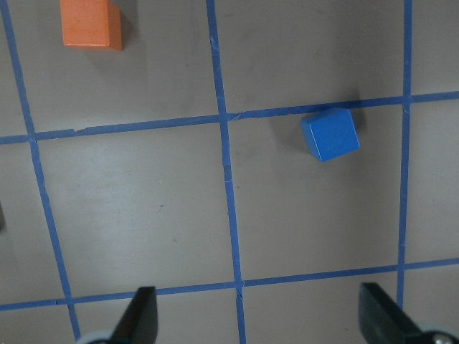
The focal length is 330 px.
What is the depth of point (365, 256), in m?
0.477
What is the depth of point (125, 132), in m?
0.425
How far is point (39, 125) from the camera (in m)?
0.419
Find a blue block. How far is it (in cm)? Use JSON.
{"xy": [328, 130], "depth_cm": 38.3}
